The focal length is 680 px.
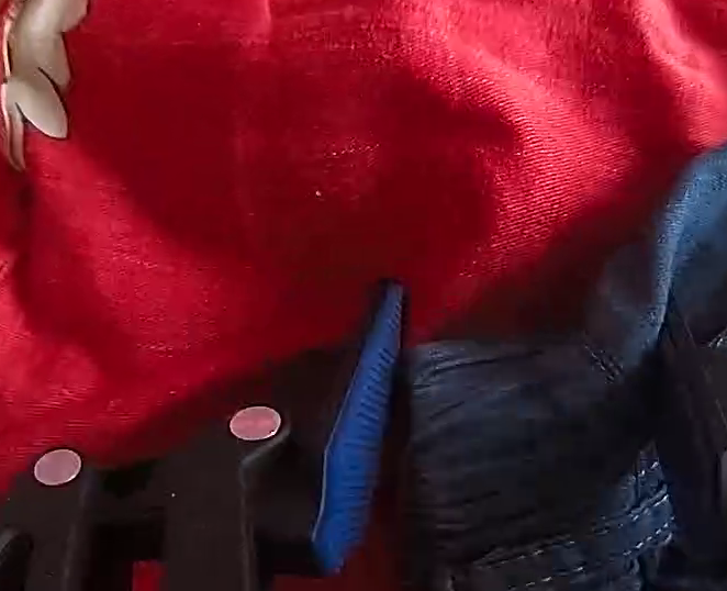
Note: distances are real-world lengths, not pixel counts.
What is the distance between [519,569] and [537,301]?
47mm

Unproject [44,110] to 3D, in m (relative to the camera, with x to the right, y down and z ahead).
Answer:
(-0.072, -0.036, 0.134)

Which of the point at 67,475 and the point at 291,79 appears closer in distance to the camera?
the point at 67,475

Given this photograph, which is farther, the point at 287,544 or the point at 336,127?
the point at 336,127

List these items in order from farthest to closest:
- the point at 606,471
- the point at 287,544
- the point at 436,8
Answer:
1. the point at 436,8
2. the point at 606,471
3. the point at 287,544

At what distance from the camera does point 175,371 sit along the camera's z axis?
4.98 inches

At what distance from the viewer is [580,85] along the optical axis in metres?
0.123

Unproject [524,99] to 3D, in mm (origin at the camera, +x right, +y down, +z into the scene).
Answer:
(29, -35, 115)

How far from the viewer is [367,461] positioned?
0.306 ft

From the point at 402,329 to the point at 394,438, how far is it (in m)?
0.019

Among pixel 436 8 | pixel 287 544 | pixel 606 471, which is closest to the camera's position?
pixel 287 544

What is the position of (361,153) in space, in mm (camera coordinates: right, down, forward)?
(0, -26, 121)

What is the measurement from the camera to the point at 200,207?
13.2cm

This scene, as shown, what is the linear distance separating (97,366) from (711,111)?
5.63 inches

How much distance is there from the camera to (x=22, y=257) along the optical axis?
0.445 feet

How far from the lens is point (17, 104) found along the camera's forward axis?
0.134 meters

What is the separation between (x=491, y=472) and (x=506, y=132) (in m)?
0.059

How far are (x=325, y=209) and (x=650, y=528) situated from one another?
7.9cm

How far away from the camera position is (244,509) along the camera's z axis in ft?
0.238

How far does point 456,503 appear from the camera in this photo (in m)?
0.101

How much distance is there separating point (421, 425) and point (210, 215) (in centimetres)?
5.8

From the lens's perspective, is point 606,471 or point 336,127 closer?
point 606,471

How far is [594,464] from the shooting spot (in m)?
0.099
